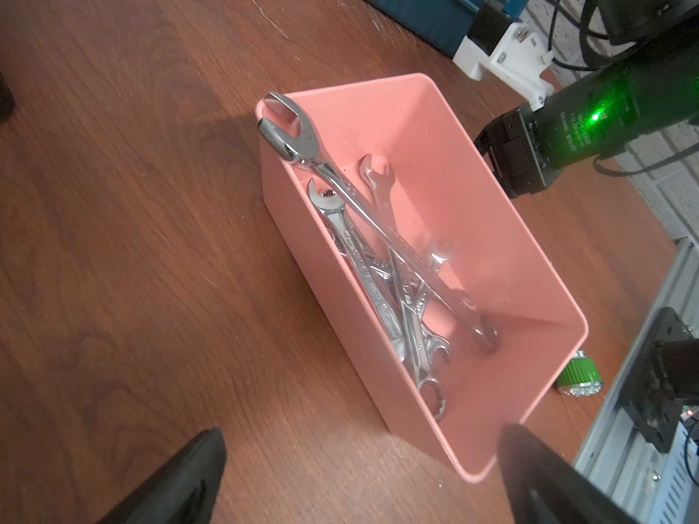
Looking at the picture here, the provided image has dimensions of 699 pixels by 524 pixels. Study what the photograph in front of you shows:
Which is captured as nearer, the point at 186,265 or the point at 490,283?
the point at 186,265

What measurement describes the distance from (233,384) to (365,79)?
0.322 metres

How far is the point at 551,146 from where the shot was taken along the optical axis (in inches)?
10.08

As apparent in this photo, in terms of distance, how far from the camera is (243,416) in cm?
19.4

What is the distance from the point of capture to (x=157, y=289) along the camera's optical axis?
0.202 metres

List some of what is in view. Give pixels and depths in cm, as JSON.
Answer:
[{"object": "pink storage box", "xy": [473, 182], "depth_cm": 24.0}]

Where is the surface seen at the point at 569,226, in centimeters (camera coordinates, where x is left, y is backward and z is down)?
(-30.5, -38.8, -4.6)

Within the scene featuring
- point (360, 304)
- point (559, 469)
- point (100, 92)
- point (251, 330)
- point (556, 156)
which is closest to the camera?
point (559, 469)

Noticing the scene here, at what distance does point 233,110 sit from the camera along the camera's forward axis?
26.8 centimetres

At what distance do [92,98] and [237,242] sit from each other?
14.5 cm

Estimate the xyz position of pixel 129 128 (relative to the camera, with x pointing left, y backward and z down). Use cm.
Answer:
(16.4, -23.2, -9.4)

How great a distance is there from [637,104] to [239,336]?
1.089 ft

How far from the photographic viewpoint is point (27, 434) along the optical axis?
6.34 inches

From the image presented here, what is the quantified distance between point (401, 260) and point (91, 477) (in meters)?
0.236

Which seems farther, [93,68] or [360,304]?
[93,68]

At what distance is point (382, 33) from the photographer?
38.1 cm

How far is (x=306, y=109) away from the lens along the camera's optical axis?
0.201 meters

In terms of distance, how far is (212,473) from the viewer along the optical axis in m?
0.088
